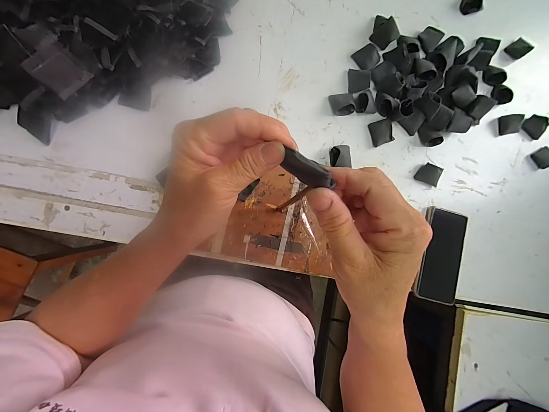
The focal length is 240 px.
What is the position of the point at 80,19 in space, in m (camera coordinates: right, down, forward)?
(-0.259, -0.249, 0.318)

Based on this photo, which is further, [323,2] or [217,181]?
[323,2]

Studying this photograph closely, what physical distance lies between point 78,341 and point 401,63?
585mm

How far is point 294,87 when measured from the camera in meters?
0.41

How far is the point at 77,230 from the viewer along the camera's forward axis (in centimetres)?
35.5

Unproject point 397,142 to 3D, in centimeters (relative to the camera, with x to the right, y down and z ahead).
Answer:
(22.4, -11.6, 43.4)

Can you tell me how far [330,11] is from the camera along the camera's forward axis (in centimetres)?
43.2

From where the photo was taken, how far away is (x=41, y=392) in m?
0.16

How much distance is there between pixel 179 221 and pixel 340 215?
0.11 m

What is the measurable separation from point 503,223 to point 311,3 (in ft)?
1.78

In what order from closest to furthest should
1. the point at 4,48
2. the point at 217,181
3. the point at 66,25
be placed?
1. the point at 217,181
2. the point at 4,48
3. the point at 66,25

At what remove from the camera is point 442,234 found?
450 mm

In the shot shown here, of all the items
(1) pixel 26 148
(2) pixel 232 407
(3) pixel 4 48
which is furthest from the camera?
(1) pixel 26 148

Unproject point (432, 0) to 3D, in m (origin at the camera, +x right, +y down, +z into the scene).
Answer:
(0.310, -0.404, 0.469)

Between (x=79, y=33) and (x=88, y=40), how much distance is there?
0.049ft

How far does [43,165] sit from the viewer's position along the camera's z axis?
35.4 centimetres

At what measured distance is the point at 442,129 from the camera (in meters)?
0.42

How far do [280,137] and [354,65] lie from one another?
378 mm

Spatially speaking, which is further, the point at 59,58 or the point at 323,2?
the point at 323,2

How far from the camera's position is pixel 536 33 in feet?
1.60

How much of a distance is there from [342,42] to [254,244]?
15.58 inches

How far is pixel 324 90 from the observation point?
421 mm
